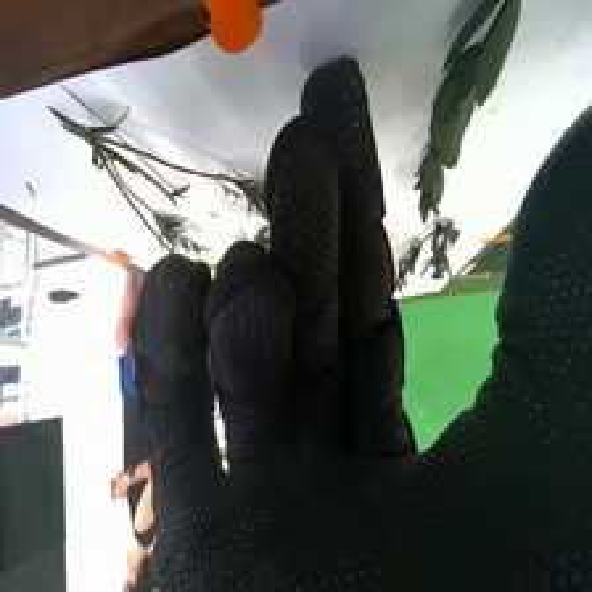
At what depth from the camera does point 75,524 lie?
8.565 feet

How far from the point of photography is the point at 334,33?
95 mm

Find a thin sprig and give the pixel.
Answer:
(138,159)

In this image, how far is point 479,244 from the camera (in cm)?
28.5

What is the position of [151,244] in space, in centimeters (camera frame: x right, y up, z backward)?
(-10.3, 2.0, -20.8)

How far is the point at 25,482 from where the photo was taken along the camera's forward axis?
0.601m

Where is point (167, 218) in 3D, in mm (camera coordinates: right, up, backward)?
(-79, 26, -180)

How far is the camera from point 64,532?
653mm

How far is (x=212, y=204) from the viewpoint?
17.3 cm

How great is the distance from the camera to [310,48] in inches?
3.84

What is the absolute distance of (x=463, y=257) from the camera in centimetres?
31.3
